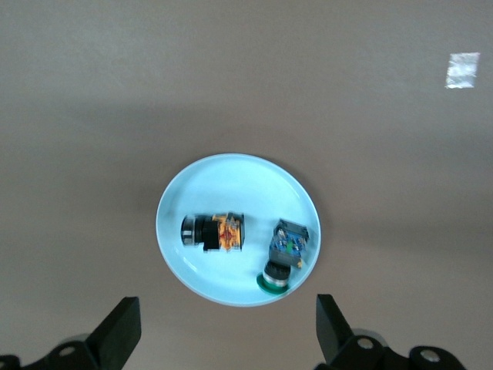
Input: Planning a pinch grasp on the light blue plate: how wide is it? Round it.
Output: 18 centimetres
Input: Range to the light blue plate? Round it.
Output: 33 centimetres
